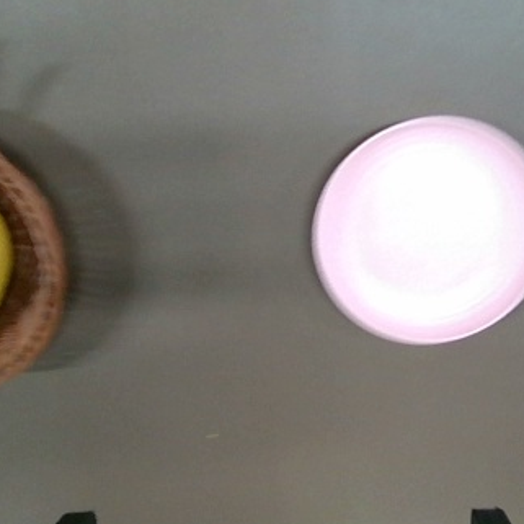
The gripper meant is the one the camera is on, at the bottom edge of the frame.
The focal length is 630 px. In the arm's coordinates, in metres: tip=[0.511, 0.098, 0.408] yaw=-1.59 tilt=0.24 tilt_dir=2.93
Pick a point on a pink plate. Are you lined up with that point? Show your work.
Pink plate: pixel (435, 229)
Spot straight below the gripper: (330, 204)
Gap right in the picture ~ 0.088 m
Gap up in the picture ~ -0.023 m
Picture right, in the arm's axes = (cos(yaw), sin(yaw)) = (cos(-1.59), sin(-1.59)) = (-0.019, -1.000)
Picture up, in the arm's axes = (-sin(yaw), cos(yaw)) = (1.000, -0.019)
Move = gap right * picture right + gap up * picture up = 0.088 * (-0.019, -1.000) + (-0.023) * (1.000, -0.019) = (-0.025, -0.088) m
New position = tip + move = (0.511, 0.098) + (-0.025, -0.088) = (0.486, 0.010) m
Length of the move = sqrt((-0.025)**2 + (-0.088)**2) = 0.091 m
Lined up (within 0.02 m)? 0.091 >= 0.02, so no
